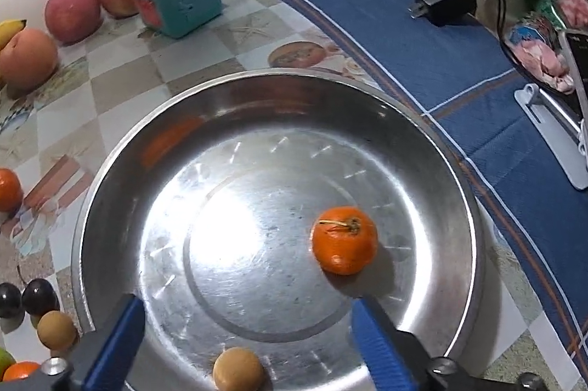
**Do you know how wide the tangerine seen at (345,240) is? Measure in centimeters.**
About 3.6 centimeters

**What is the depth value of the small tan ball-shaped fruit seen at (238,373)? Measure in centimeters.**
About 15.1 centimeters

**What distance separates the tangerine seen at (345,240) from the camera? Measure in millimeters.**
About 165 millimeters

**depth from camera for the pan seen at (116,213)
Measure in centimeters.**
About 20.5 centimeters

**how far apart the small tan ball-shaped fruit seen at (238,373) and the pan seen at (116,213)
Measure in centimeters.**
About 12.3 centimeters

